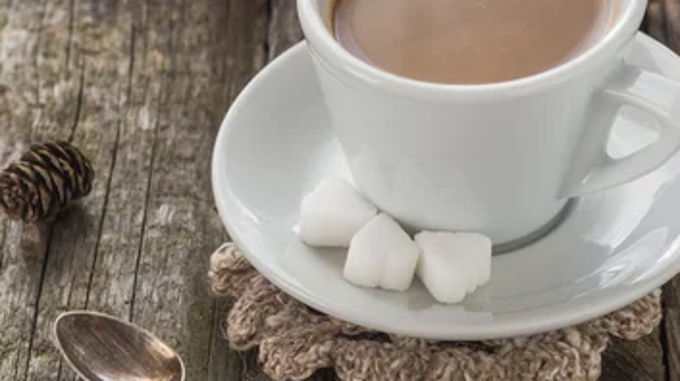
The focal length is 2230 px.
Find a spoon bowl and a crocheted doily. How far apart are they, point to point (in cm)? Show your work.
Spoon bowl: at (118, 358), depth ~ 62.7 cm
Crocheted doily: at (411, 360), depth ~ 61.3 cm
Gap in the image plane ~ 8.2 cm
Depth gap = 62.7 - 61.3 = 1.4 cm
Straight-line distance = sqrt(gap in the image plane**2 + depth gap**2) = sqrt(8.2**2 + 1.4**2) = 8.3 cm
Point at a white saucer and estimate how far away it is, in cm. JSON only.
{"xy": [523, 278], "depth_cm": 61.7}
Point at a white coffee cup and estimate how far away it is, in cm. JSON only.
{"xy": [494, 122], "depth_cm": 58.7}
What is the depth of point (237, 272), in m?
0.644
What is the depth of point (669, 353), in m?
0.625
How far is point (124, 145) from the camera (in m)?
0.710
